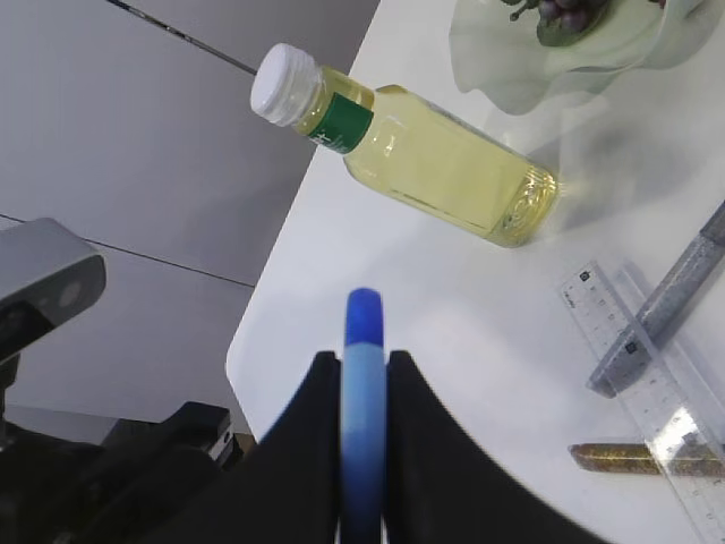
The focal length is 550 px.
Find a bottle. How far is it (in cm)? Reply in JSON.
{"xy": [401, 146], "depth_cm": 32.3}
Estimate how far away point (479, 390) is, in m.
0.385
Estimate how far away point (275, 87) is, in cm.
28.8
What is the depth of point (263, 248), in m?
1.104
